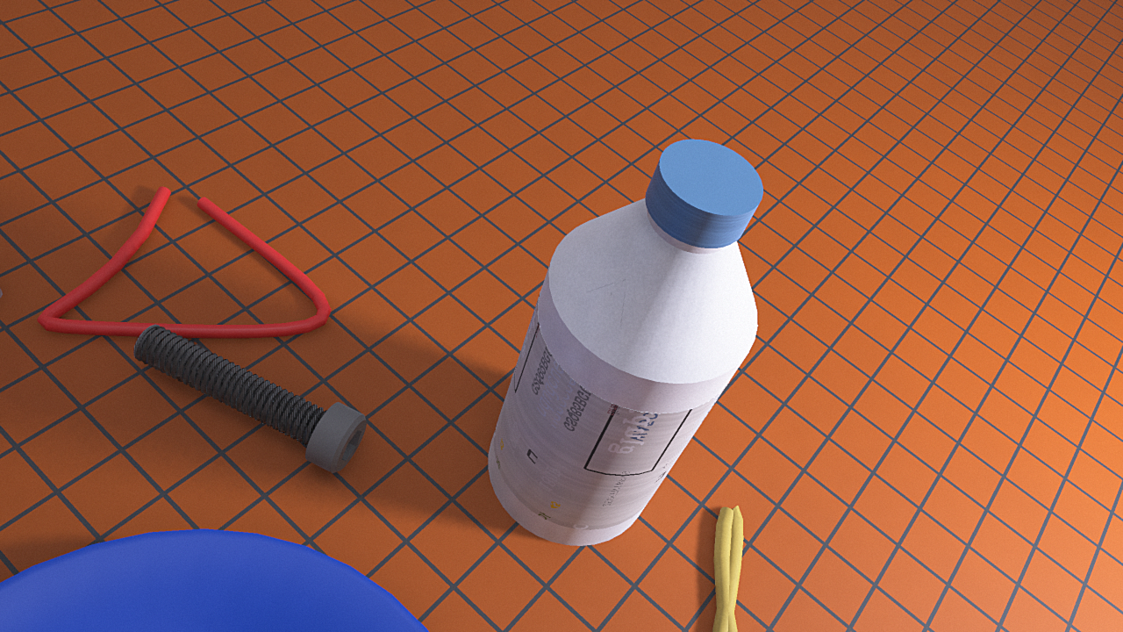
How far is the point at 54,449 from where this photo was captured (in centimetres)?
32.0

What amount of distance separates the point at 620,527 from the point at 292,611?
12.5 centimetres

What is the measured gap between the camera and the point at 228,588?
289 mm

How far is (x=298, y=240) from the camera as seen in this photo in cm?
40.7

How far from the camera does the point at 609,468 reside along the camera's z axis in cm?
29.5

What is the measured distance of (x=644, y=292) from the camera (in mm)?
249

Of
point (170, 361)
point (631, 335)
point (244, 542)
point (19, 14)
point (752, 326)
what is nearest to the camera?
point (631, 335)

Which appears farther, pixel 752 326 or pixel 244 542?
pixel 244 542

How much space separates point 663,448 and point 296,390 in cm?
15.8

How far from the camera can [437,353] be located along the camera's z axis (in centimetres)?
38.5

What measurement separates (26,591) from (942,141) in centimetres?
56.6

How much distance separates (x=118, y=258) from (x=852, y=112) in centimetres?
45.3

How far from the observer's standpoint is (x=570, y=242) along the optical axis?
27.4 cm

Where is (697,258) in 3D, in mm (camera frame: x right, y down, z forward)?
(38, -16, 245)

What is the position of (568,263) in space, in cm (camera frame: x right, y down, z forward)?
(0.2, -1.6, 26.7)

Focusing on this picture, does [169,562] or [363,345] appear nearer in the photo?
[169,562]

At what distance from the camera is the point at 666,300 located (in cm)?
24.8
